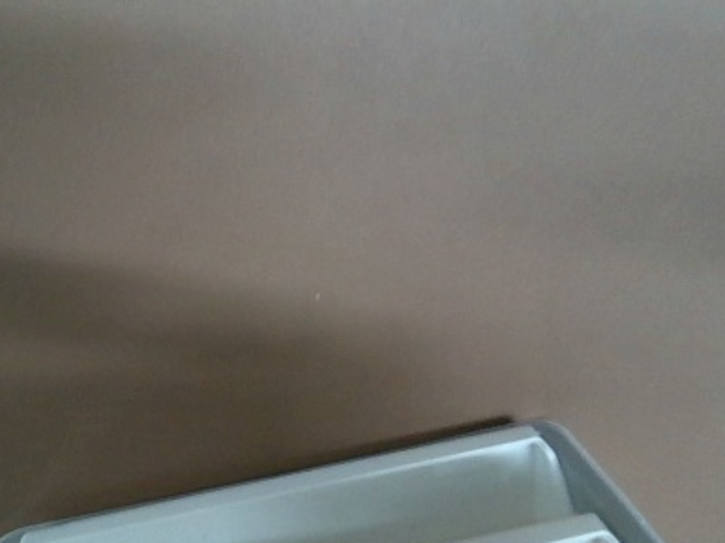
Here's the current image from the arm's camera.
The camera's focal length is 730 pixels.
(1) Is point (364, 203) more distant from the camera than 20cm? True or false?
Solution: true
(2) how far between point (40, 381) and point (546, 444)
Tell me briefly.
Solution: My estimate is 23.5cm.
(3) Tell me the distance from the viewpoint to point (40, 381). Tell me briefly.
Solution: Somewhere near 30.6cm.
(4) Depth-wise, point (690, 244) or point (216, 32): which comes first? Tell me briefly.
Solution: Point (216, 32) is closest.
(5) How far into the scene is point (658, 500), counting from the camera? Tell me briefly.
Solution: Looks like 41.4cm.
